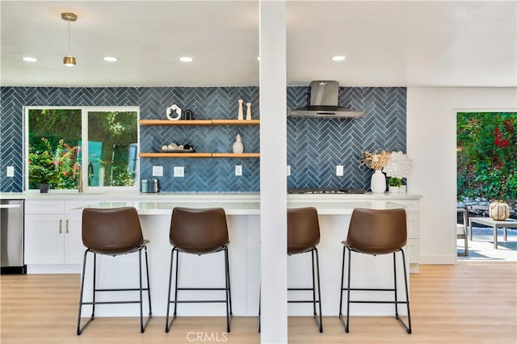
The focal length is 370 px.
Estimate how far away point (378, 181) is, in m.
4.898
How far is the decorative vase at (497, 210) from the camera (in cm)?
500.8
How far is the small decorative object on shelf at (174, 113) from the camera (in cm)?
503.5
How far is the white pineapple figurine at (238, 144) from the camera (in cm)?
502.3
